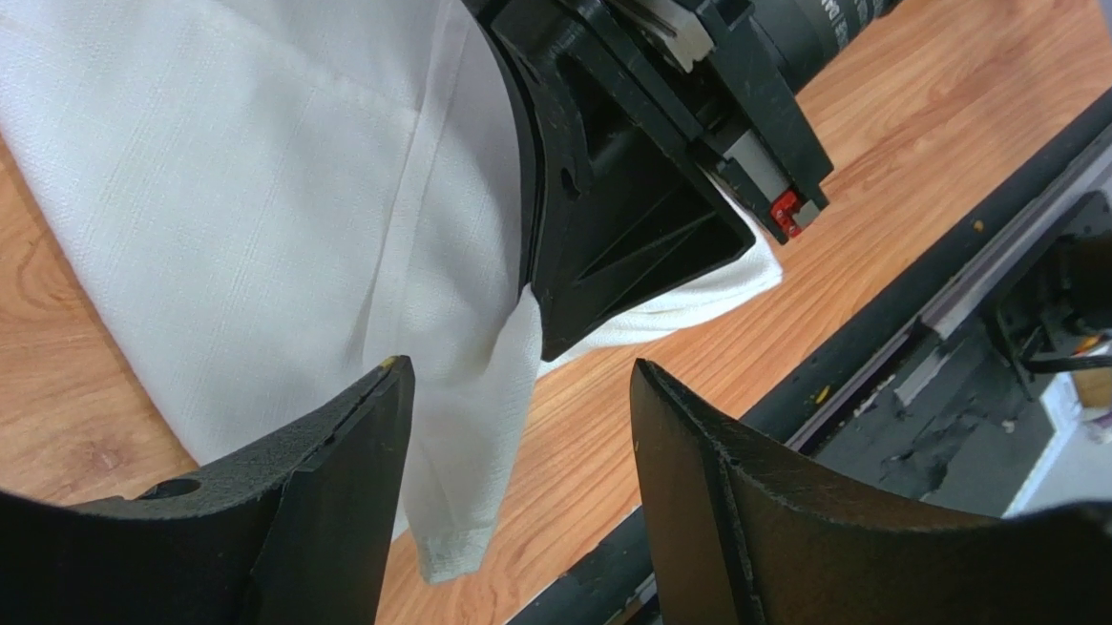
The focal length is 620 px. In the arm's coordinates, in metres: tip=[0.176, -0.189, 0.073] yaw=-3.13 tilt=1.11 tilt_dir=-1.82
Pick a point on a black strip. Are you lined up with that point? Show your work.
Black strip: at (580, 601)
Where the gripper would land if it went straight down: (431, 384)
Error right in the picture ≈ 0.073 m
Error up in the picture ≈ -0.084 m
Picture right, in the arm's axes = (cos(yaw), sin(yaw)) = (cos(-3.13), sin(-3.13)) = (-1.000, -0.012)
Picture up, in the arm's axes = (-sin(yaw), cos(yaw)) = (0.012, -1.000)
Move = error right * picture right + error up * picture up = 0.073 * (-1.000, -0.012) + (-0.084) * (0.012, -1.000) = (-0.074, 0.083) m
New position = tip + move = (0.176, -0.189) + (-0.074, 0.083) = (0.102, -0.106) m
Distance to move = sqrt((-0.074)^2 + 0.083^2) = 0.111 m
Lined up (within 0.02 m)? 0.111 >= 0.02, so no
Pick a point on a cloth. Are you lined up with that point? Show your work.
Cloth: at (245, 98)
Where the gripper would land if it went straight down: (431, 384)
Error right in the picture ≈ -0.065 m
Error up in the picture ≈ 0.086 m
Picture right, in the arm's axes = (cos(yaw), sin(yaw)) = (cos(-3.13), sin(-3.13)) = (-1.000, -0.012)
Picture up, in the arm's axes = (-sin(yaw), cos(yaw)) = (0.012, -1.000)
Move = error right * picture right + error up * picture up = -0.065 * (-1.000, -0.012) + 0.086 * (0.012, -1.000) = (0.066, -0.085) m
New position = tip + move = (0.176, -0.189) + (0.066, -0.085) = (0.242, -0.274) m
Distance to move = sqrt(0.066^2 + (-0.085)^2) = 0.108 m
Lined up (within 0.02 m)? 0.108 >= 0.02, so no
